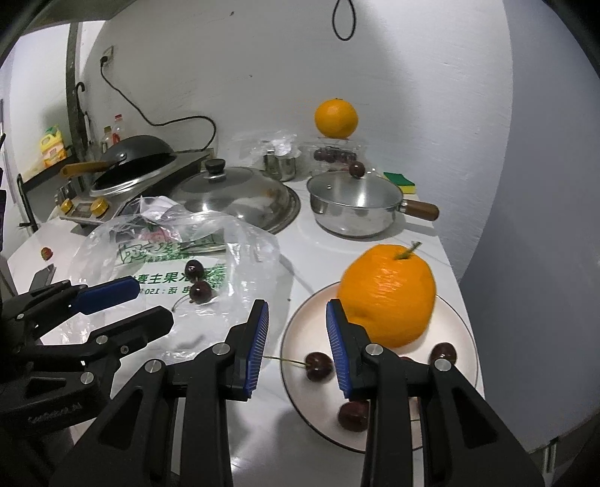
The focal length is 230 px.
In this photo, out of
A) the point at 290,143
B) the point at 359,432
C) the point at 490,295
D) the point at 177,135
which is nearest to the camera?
the point at 359,432

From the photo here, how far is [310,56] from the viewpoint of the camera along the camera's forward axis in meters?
0.460

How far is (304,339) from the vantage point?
8.07 inches

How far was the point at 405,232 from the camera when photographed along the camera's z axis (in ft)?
1.261

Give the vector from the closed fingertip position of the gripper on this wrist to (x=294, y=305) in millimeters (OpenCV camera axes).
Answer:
(-3, 32, 131)

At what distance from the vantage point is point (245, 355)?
7.7cm

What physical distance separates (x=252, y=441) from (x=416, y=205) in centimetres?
38.6

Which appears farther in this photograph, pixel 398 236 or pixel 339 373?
pixel 398 236

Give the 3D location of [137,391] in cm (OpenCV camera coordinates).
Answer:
(-5.2, 4.7, 5.0)

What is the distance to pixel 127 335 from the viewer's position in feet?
0.294

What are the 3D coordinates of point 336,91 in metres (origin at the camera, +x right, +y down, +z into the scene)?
(0.106, -0.406, 0.507)

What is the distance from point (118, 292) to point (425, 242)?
425 millimetres

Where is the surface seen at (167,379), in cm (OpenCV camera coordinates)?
(-4.6, 4.8, 6.3)

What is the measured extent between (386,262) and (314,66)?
576mm

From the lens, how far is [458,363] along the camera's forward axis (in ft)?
0.522

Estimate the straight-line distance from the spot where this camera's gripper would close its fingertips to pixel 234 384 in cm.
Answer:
6.9

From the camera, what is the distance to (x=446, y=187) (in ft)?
1.857

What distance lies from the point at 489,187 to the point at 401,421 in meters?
0.771

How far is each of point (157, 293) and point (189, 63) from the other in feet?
2.363

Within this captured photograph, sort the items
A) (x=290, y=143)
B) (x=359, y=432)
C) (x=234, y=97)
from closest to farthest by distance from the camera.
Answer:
(x=359, y=432)
(x=290, y=143)
(x=234, y=97)

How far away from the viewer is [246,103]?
0.576m

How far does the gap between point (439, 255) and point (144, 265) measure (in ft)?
1.587

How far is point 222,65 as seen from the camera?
0.512 m

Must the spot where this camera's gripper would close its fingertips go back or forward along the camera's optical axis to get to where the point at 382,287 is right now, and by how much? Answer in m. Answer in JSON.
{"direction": "forward", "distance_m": 0.034}

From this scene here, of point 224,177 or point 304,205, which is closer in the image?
point 224,177

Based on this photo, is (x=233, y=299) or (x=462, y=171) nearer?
(x=233, y=299)

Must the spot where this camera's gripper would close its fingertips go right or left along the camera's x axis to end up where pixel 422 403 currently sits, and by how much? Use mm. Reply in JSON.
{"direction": "right", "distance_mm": 45}
